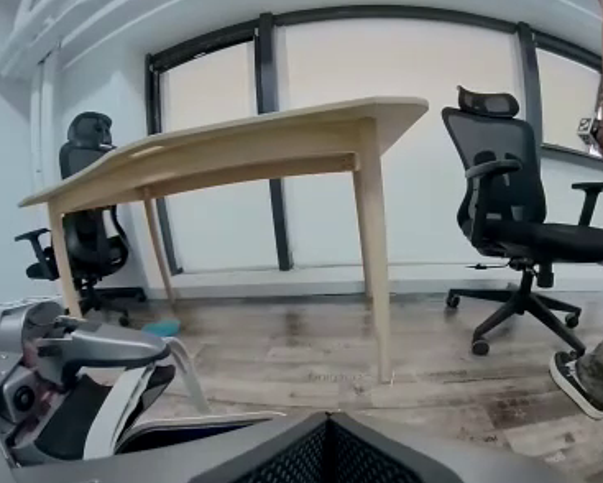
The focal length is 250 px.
Prompt: How far back from the lens is the surface at column 518, row 222 (m)?
Response: 0.58

Prompt: Does the surface at column 506, row 434 appear deeper in the image than the surface at column 447, row 122?
Response: nope

Prompt: Answer this for the image: the surface at column 229, row 214 closer to the camera than the surface at column 148, row 217?
Response: nope

Prompt: So how far is the surface at column 217, row 191 from the surface at column 148, row 217 (m)?
Response: 0.48

